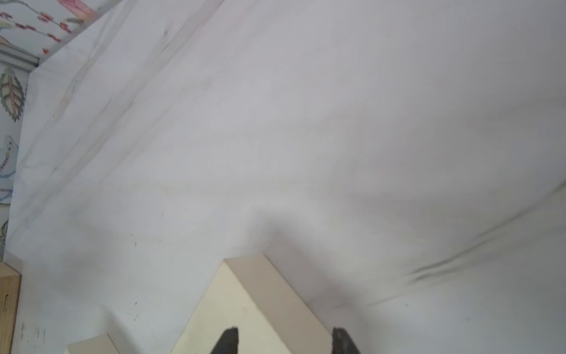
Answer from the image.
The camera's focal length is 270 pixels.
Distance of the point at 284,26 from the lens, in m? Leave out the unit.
0.195
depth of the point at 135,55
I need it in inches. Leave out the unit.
12.5
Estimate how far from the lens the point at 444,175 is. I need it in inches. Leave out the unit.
4.9
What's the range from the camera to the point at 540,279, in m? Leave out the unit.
0.102
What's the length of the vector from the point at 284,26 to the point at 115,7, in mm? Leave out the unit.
302
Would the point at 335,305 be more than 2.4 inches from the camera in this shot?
Yes.
